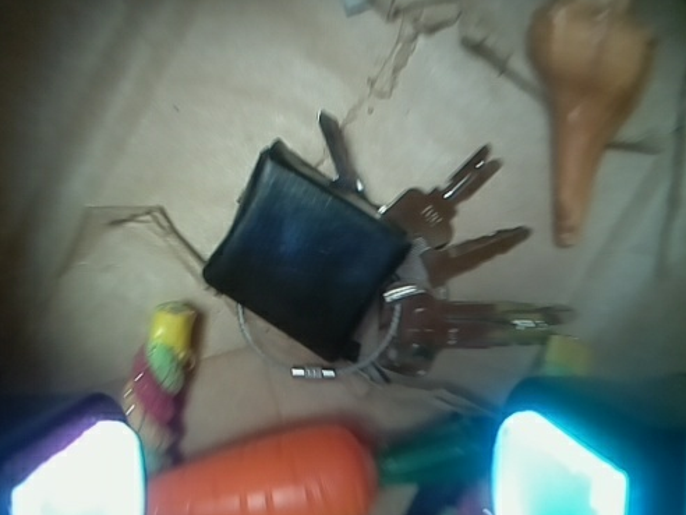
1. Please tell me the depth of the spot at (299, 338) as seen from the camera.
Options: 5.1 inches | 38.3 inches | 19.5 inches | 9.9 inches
5.1 inches
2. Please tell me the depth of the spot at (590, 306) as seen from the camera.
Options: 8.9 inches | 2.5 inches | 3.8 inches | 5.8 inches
5.8 inches
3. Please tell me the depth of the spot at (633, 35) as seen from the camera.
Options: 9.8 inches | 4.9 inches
4.9 inches
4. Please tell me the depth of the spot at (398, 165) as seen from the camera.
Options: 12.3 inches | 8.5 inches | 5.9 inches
5.9 inches
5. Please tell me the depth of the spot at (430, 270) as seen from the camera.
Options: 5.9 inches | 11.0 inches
5.9 inches
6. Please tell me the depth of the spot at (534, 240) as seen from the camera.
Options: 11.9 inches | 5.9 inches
5.9 inches
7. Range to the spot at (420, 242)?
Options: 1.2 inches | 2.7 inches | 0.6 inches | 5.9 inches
5.9 inches
